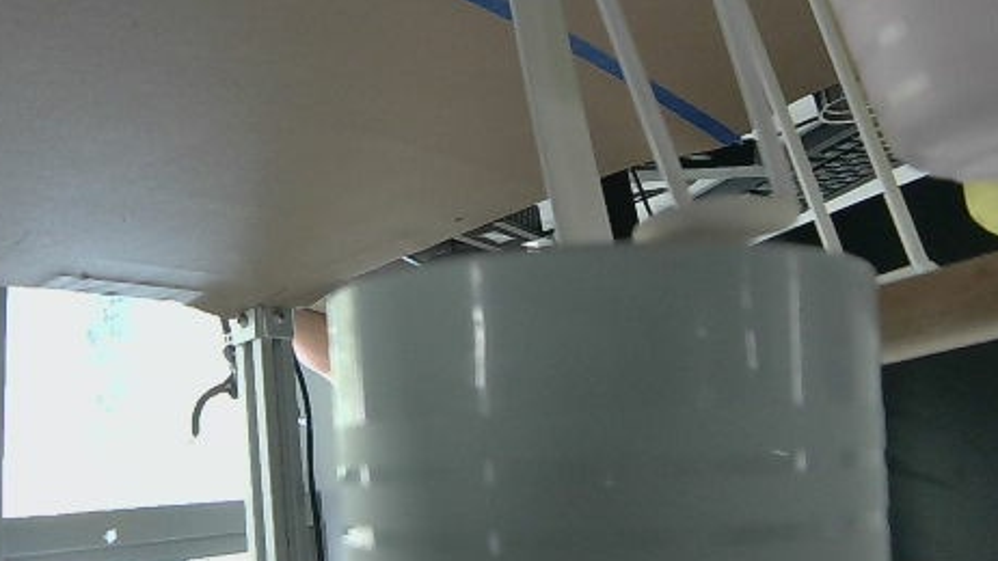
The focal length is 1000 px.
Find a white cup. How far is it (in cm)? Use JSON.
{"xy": [614, 467], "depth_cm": 9.3}
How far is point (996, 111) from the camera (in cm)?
10.7
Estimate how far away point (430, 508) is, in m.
0.10
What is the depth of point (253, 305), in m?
0.74
